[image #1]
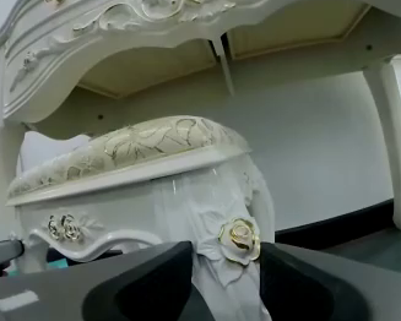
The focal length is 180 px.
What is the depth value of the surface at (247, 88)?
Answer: 44.6 cm
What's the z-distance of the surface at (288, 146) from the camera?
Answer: 50.2 cm
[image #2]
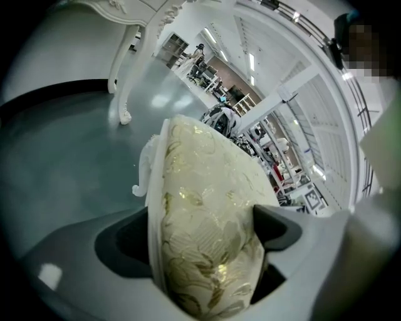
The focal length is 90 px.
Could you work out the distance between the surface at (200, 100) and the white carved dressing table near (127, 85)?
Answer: 192.4 cm
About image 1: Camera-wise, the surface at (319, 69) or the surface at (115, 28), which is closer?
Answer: The surface at (115, 28)
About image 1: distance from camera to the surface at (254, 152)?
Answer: 52.8 cm
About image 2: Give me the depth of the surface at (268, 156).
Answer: 177.6 cm
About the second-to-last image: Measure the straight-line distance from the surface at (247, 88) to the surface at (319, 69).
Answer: 20.5 cm
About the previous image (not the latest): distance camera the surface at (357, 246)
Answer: 42.0 cm
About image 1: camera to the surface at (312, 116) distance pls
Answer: 47.6 cm
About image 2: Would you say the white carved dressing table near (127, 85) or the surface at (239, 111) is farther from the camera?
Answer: The surface at (239, 111)
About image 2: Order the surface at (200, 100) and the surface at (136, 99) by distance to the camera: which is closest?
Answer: The surface at (136, 99)
